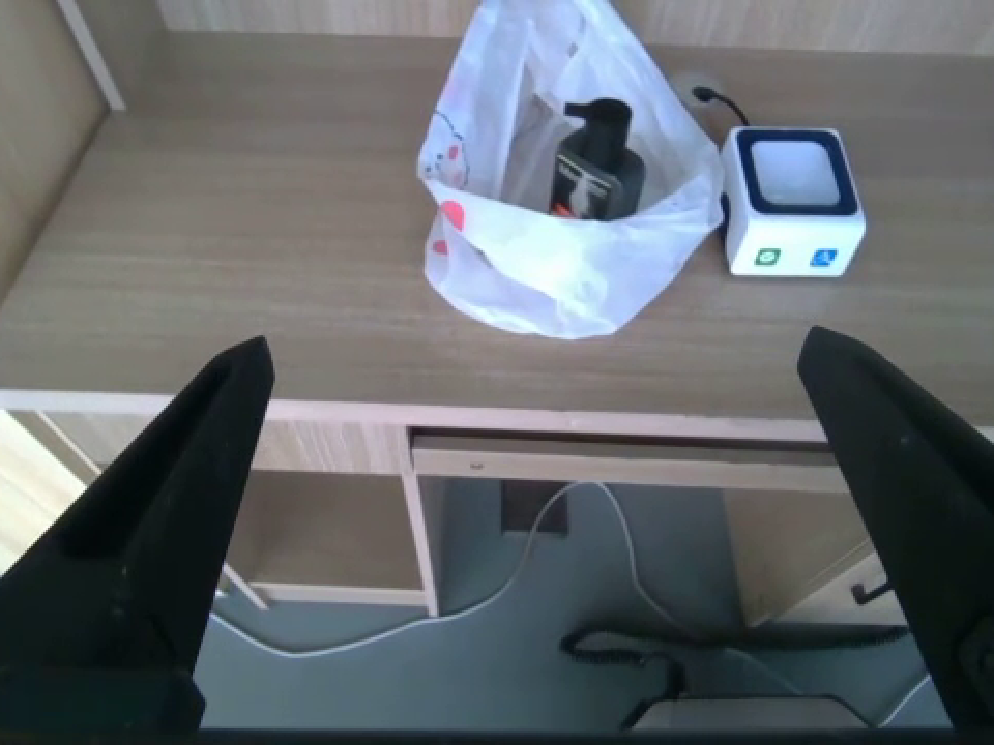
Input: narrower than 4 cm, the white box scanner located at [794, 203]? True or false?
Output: False.
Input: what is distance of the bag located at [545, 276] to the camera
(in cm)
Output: 46.5 cm.
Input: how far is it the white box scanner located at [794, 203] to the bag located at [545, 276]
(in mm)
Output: 214 mm.
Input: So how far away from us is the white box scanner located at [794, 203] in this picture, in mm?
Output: 521 mm.
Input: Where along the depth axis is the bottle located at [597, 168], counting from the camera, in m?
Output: 0.477 m.
